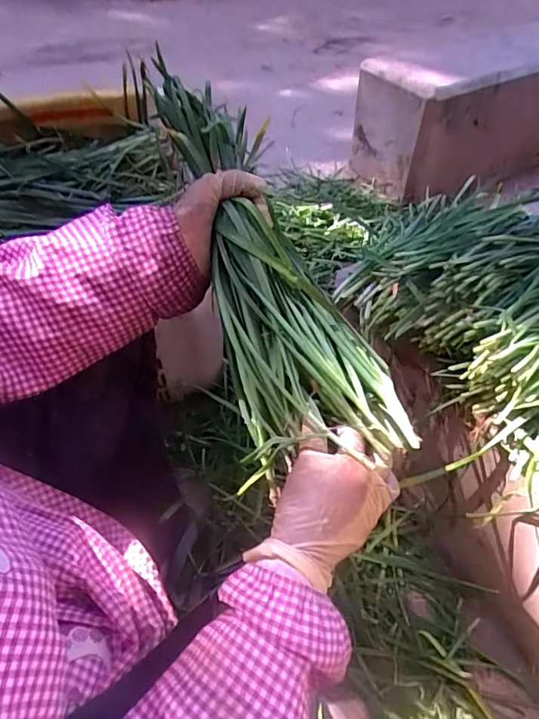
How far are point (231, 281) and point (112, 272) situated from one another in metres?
0.093

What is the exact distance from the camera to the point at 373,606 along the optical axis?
62.1 cm

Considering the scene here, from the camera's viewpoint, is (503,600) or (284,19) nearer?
(503,600)

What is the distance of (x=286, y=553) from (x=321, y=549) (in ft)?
0.079

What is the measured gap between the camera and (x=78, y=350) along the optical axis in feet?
1.273

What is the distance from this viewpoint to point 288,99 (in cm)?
162.3

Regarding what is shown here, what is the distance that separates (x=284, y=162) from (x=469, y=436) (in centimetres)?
106.3

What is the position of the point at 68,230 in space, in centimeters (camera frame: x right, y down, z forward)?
(-16.3, -10.4, 38.3)

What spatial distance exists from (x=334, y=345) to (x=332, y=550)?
156 mm

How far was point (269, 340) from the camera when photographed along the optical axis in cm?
38.2

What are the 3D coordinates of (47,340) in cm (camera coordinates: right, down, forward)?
(-17.4, -1.5, 37.3)

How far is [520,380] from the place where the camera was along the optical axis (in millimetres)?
418

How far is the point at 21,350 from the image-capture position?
0.374m

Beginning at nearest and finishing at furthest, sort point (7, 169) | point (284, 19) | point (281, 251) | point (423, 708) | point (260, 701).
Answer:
1. point (260, 701)
2. point (281, 251)
3. point (423, 708)
4. point (7, 169)
5. point (284, 19)

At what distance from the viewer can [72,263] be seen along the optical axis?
36.8 centimetres

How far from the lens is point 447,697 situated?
573 millimetres

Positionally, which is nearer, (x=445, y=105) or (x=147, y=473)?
(x=147, y=473)

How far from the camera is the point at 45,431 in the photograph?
1.343 ft

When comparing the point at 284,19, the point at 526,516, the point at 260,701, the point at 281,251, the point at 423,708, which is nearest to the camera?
the point at 260,701

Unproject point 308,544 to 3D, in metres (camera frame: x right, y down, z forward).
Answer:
(0.025, 0.118, 0.302)

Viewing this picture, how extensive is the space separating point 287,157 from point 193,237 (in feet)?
3.427

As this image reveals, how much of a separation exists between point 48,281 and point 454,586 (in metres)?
0.616

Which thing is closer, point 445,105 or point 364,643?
point 364,643
